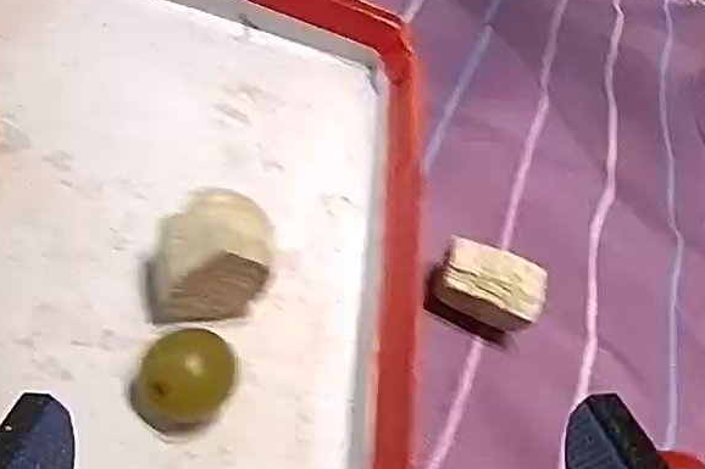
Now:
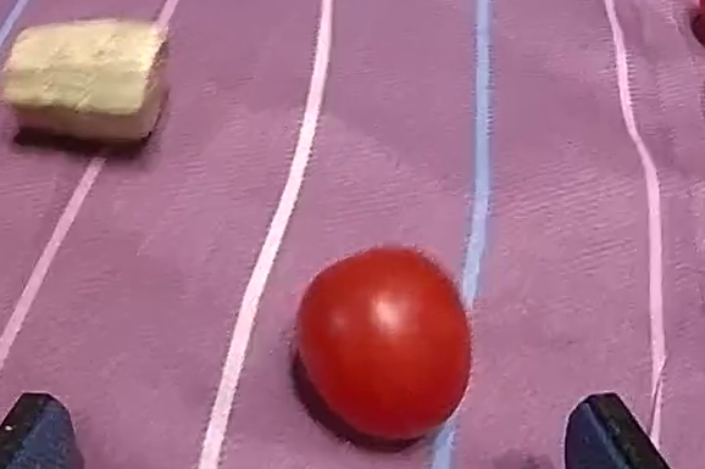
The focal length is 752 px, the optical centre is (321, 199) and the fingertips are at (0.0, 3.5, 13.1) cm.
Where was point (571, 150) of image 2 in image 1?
out of view
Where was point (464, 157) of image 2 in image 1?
[664, 391]
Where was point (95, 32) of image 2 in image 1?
[507, 261]
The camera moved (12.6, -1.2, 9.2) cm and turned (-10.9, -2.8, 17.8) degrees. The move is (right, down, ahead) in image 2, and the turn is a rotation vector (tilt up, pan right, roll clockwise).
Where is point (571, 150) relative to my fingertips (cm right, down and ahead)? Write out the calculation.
Match in image 1: out of view, so can't triangulate
Depth by eye ≈ 18.3 cm
Right of the camera ≈ 6.3 cm
Down from the camera ≈ -1.3 cm
Offset = (right, down, depth) − fingertips = (6.3, -1.3, 18.3) − (0.0, 3.5, 13.1) = (6.3, -4.8, 5.2) cm
Would the fingertips close on that exact spot? no
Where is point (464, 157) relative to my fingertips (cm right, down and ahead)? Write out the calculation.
Match in image 1: (664, 391)
Lens distortion: too large to triangulate
Depth by eye ≈ 17.8 cm
Right of the camera = (x − centre x) × depth / focal length = (464 − 321) × 17.8 / 752 = 3.4 cm
Down from the camera = (y − centre y) × depth / focal length = (157 − 199) × 17.8 / 752 = -1.0 cm
Offset = (right, down, depth) − fingertips = (3.4, -1.0, 17.8) − (0.0, 3.5, 13.1) = (3.4, -4.5, 4.7) cm
Would the fingertips close on that exact spot? no
